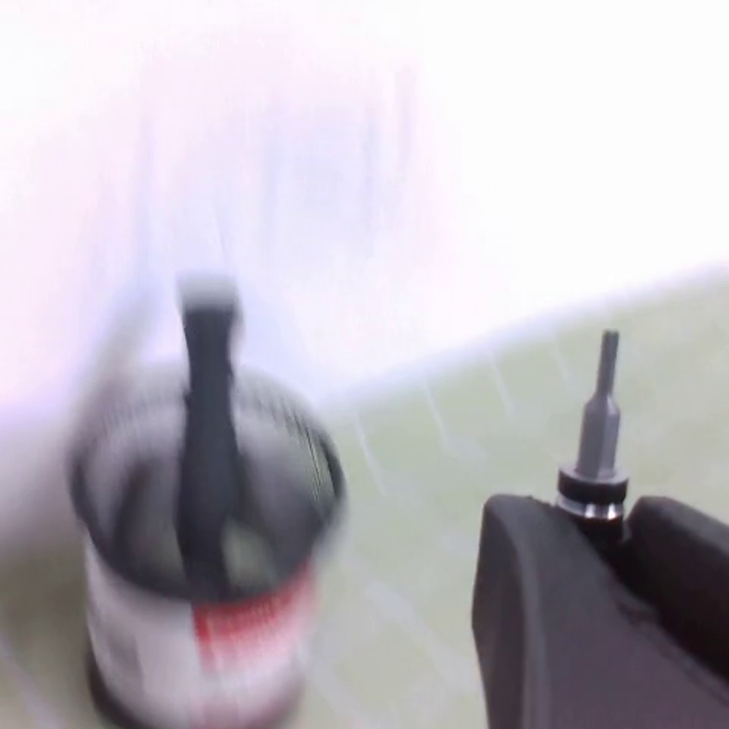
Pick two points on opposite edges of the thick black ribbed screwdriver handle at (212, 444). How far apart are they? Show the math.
True size ≈ 1.9 cm
Edge pixels: (185, 443), (238, 445)
Size in pixels = √((238 − 185)² + (445 − 443)²) = 53 px
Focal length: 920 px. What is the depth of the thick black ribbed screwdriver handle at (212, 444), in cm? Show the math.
Depth = focal length × true size ÷ size in pixels = 920 × 1.9 ÷ 53 = 33.0 cm
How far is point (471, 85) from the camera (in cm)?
37.7
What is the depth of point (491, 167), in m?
0.409
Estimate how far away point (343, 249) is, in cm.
38.7
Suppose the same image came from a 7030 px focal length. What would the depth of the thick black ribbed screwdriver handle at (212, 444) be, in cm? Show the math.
Depth = focal length × true size ÷ size in pixels = 7030 × 1.9 ÷ 53 = 252.0 cm
